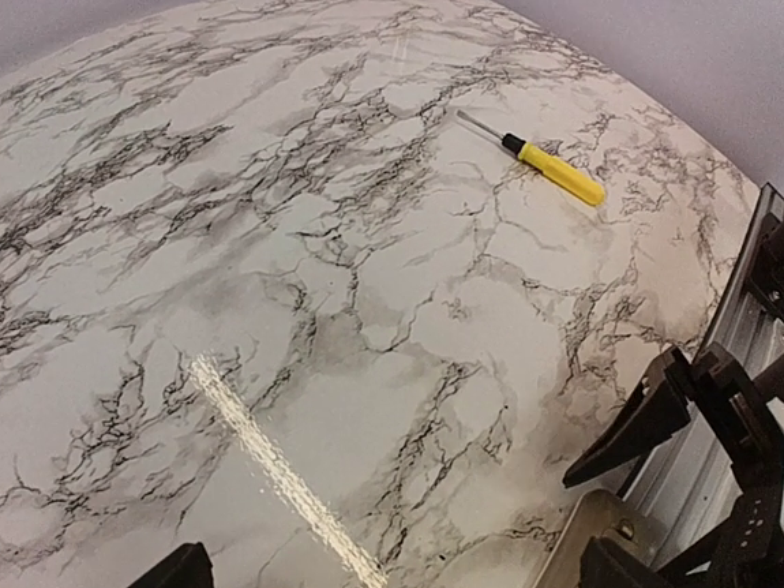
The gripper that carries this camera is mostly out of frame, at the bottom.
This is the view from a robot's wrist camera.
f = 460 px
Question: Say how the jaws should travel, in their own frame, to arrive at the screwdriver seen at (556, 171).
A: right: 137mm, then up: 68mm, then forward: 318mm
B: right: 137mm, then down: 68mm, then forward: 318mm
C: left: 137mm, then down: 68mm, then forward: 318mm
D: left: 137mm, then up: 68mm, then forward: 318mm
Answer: A

